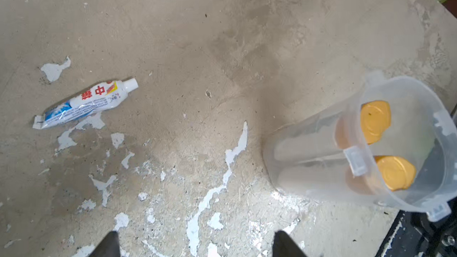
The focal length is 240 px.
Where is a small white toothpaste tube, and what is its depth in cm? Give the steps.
Pixel: (104, 96)
Opposite edges: (35, 118), (138, 85)
Apparent span = √((138 - 35)² + (118 - 85)²) = 108 px
True span ≈ 10.5 cm
Depth = focal length · true span / apparent span = 240 · 10.5 / 108 = 23.3 cm
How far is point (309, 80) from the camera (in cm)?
31.6
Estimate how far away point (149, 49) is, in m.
0.28
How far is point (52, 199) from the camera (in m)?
0.22
